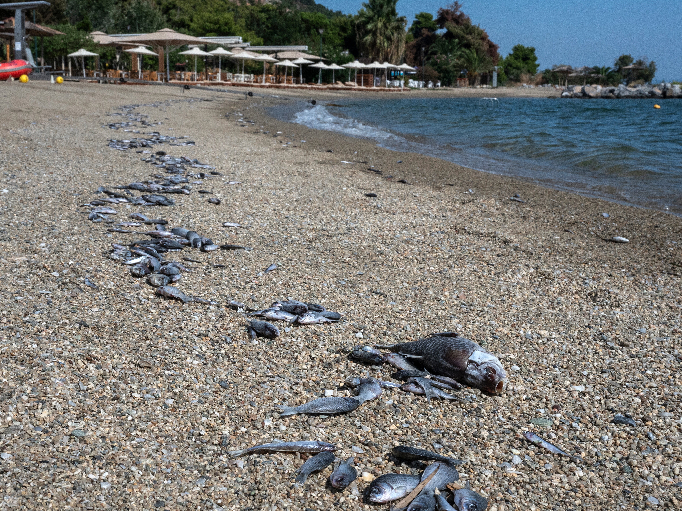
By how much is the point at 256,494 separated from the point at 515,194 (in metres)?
7.54

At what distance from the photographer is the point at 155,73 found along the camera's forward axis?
3713 centimetres

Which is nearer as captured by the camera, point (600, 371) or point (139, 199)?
point (600, 371)

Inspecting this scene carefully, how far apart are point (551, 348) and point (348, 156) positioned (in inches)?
345

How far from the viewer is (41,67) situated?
29.0 meters

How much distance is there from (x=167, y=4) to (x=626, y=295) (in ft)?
232

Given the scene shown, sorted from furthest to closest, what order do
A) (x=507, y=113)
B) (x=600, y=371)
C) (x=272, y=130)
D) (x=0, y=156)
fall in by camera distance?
1. (x=507, y=113)
2. (x=272, y=130)
3. (x=0, y=156)
4. (x=600, y=371)

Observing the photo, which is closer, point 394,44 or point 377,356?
point 377,356

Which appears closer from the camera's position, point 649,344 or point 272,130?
point 649,344

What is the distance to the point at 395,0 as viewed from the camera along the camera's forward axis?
67.4 metres

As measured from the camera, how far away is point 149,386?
2845 mm

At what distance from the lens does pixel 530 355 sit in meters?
3.67

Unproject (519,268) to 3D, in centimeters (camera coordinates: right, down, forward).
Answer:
(173, 13, 536)

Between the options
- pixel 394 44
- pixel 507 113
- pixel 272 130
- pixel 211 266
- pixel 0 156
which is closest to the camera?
pixel 211 266

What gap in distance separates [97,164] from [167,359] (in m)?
6.00

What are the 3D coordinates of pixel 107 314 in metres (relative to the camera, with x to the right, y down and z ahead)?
(-1.54, 0.39, 3.54)

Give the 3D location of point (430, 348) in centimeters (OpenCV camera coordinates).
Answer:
(55, 58, 339)

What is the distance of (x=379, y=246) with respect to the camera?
18.8ft

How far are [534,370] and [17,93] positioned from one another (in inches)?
712

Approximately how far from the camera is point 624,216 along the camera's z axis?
25.2ft

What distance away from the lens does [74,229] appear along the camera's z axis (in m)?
5.11

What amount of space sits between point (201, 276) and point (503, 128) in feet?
59.3

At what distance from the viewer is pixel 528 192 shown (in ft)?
30.0
